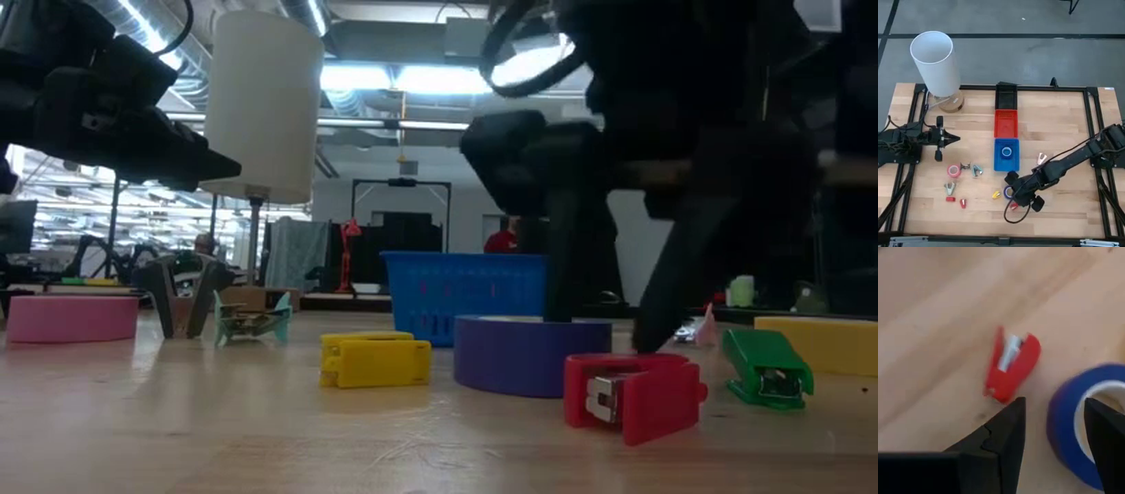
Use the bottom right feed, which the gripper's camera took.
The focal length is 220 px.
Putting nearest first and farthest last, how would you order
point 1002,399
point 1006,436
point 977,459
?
1. point 977,459
2. point 1006,436
3. point 1002,399

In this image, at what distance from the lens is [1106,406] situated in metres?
0.09

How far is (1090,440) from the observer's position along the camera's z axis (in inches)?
3.61

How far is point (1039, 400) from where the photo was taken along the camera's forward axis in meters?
0.13

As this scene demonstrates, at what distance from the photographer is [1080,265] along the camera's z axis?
146mm

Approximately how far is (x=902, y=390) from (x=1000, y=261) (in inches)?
3.87

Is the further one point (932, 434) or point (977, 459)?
point (932, 434)

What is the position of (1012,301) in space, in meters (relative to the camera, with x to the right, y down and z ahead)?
(0.007, -0.044, 0.141)

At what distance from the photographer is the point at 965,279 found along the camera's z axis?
143mm

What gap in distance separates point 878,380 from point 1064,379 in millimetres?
102

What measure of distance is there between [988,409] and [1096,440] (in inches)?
2.42

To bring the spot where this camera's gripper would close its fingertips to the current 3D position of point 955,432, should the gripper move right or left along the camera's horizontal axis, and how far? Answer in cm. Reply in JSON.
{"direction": "left", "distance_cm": 5.2}

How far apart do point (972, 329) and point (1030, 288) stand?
0.148 feet

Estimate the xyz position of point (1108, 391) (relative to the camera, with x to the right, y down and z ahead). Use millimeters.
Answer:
(59, 12, 115)

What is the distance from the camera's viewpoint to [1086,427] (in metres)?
0.10

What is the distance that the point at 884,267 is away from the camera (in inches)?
5.68

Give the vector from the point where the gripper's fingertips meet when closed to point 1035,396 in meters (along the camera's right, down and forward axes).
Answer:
(-0.007, -0.004, 0.022)

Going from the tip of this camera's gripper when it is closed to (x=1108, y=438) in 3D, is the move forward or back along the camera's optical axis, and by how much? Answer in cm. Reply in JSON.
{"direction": "back", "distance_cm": 3.2}

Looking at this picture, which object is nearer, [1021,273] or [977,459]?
[977,459]

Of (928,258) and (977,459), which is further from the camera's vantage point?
(928,258)

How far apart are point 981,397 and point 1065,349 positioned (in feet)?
0.19

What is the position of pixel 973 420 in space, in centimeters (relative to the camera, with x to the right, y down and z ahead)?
(-1.5, 2.7, 12.5)

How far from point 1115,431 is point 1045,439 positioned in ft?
0.19

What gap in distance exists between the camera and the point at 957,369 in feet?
0.43

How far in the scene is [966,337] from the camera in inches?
5.33

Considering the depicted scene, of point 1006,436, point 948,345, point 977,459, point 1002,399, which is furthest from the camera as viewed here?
point 948,345

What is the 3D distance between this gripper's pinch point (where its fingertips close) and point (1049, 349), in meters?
0.04
